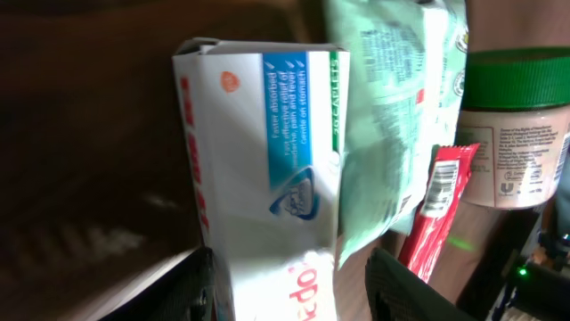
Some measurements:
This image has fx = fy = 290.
(1) Is the green-lidded jar @ [515, 106] right or left of the gripper's fingertips from this viewpoint?
Solution: right
(2) Pretend the robot grabs the box @ [262, 89] and brings it to the green-lidded jar @ [515, 106]. Does the gripper carry it left or right in the frame?
Solution: right
(3) Would going 10 cm forward take the gripper's fingertips beyond the green-lidded jar @ [515, 106]? True or false?
Solution: True.
(4) which direction in depth does the box @ [262, 89] travel to get to the green-lidded jar @ [515, 106]: farther from the camera or closer to it?
Solution: farther
